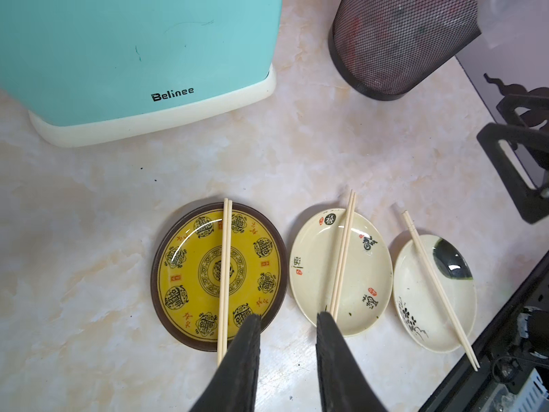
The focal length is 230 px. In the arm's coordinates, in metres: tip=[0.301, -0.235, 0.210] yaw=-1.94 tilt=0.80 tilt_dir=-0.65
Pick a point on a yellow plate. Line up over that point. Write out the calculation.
Yellow plate: pixel (186, 262)
Where the gripper would land: (242, 290)
Error right in the picture ~ -0.065 m
Error up in the picture ~ 0.030 m
Picture right, in the arm's axes = (cos(yaw), sin(yaw)) = (cos(-1.94), sin(-1.94)) = (-0.361, -0.933)
Picture up, in the arm's axes = (-sin(yaw), cos(yaw)) = (0.933, -0.361)
Move = error right * picture right + error up * picture up = -0.065 * (-0.361, -0.933) + 0.030 * (0.933, -0.361) = (0.051, 0.050) m
Goal = tip + move = (0.301, -0.235) + (0.051, 0.050) = (0.352, -0.185) m
Distance to move = sqrt(0.051**2 + 0.050**2) = 0.071 m
Lined up before the move (within 0.02 m)? 0.071 >= 0.02, so no
